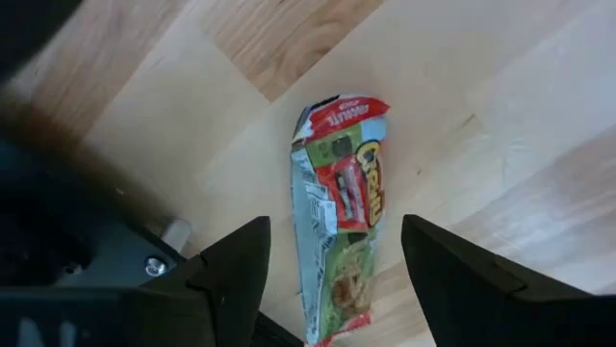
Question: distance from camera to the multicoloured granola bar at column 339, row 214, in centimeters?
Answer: It's 11.8 centimetres away.

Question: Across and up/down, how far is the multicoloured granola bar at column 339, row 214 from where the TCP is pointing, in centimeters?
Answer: Needs 0.1 centimetres to the right and 0.2 centimetres up to point at the multicoloured granola bar at column 339, row 214.

